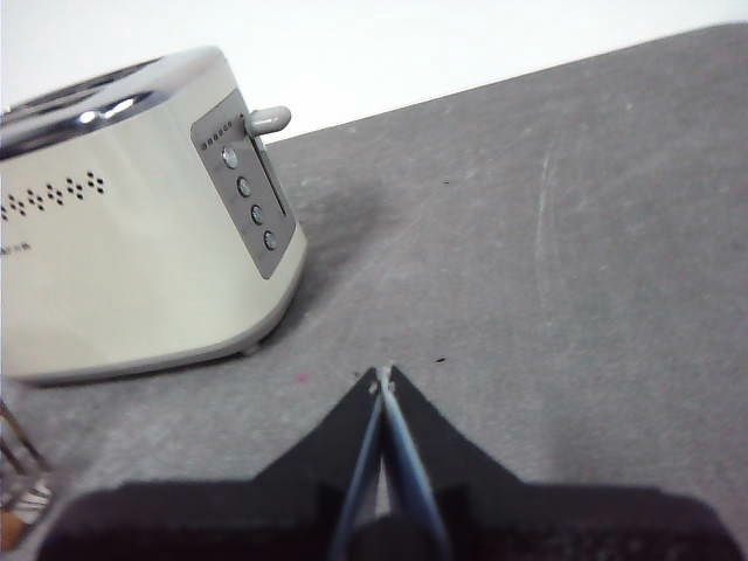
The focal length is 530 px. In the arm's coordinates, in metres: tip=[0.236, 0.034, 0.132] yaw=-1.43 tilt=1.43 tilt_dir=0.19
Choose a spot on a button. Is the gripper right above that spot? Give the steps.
Button: at (229, 157)
Going straight down, the gripper lands: below the image
Gap right in the image: about -0.101 m
Gap up in the image: about 0.237 m
Image right, in the arm's axes = (cos(yaw), sin(yaw)) = (cos(-1.43), sin(-1.43)) = (0.140, -0.990)
Image up, in the arm's axes = (-sin(yaw), cos(yaw)) = (0.990, 0.140)
Move = gap right * image right + gap up * image up = -0.101 * (0.140, -0.990) + 0.237 * (0.990, 0.140) = (0.220, 0.133) m
Goal = tip + move = (0.236, 0.034) + (0.220, 0.133) = (0.456, 0.167) m
Distance to move = sqrt(0.220^2 + 0.133^2) = 0.257 m
Lined up (within 0.02 m)? 0.257 >= 0.02, so no
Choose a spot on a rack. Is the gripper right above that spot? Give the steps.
Rack: at (18, 469)
Going straight down, the gripper lands: below the image
Gap right in the image: about -0.278 m
Gap up in the image: about 0.139 m
Image right, in the arm's axes = (cos(yaw), sin(yaw)) = (cos(-1.43), sin(-1.43)) = (0.140, -0.990)
Image up, in the arm's axes = (-sin(yaw), cos(yaw)) = (0.990, 0.140)
Move = gap right * image right + gap up * image up = -0.278 * (0.140, -0.990) + 0.139 * (0.990, 0.140) = (0.099, 0.295) m
Goal = tip + move = (0.236, 0.034) + (0.099, 0.295) = (0.335, 0.329) m
Distance to move = sqrt(0.099^2 + 0.295^2) = 0.311 m
Lined up (within 0.02 m)? 0.311 >= 0.02, so no
